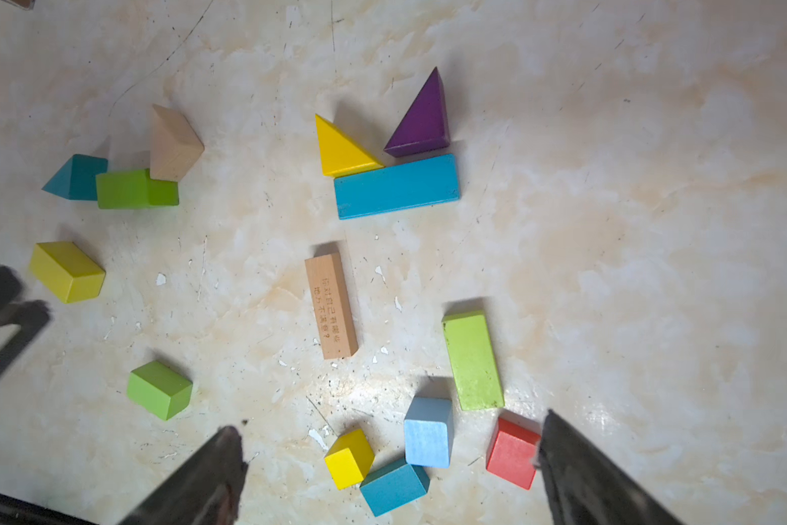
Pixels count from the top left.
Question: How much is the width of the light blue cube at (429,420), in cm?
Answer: around 3.3 cm

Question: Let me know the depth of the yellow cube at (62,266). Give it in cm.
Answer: around 32.6 cm

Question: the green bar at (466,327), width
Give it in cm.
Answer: around 3.0 cm

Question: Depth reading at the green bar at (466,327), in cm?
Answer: around 23.4 cm

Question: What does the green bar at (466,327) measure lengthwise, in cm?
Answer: around 6.3 cm

